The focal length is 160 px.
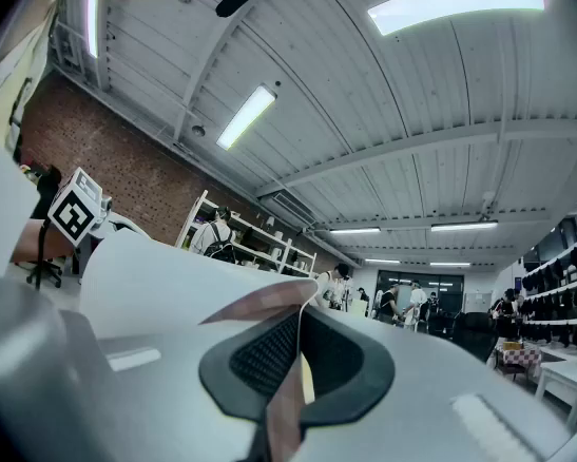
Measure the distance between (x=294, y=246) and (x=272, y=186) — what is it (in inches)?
74.27

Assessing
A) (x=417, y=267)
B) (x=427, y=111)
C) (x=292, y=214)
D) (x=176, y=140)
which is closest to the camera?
(x=427, y=111)

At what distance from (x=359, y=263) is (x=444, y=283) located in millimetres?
3097

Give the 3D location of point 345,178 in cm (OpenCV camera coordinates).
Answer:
(94.0, -87.4, 246.8)

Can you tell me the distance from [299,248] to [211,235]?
127.12 inches

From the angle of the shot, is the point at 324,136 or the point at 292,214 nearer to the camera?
the point at 324,136

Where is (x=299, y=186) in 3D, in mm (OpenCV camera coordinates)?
(205, -903, 3122)

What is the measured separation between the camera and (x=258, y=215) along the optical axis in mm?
3373

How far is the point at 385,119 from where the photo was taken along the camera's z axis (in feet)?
4.29

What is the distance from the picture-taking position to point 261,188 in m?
3.55

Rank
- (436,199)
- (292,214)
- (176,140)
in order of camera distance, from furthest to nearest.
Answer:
(292,214) → (176,140) → (436,199)

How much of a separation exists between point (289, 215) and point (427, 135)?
3103 mm

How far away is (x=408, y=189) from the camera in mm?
2088

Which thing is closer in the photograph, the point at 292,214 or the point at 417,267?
the point at 292,214

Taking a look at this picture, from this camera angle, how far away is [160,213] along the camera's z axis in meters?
2.45

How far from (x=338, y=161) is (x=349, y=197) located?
3.491ft

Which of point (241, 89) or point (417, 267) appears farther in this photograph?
point (417, 267)

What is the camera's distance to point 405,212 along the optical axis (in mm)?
2643

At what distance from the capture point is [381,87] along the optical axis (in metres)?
1.01

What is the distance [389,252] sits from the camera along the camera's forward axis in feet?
14.44

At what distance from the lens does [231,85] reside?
1474mm

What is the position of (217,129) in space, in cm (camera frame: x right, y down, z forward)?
(-118.4, -164.7, 225.4)

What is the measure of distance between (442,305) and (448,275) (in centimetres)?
101.7
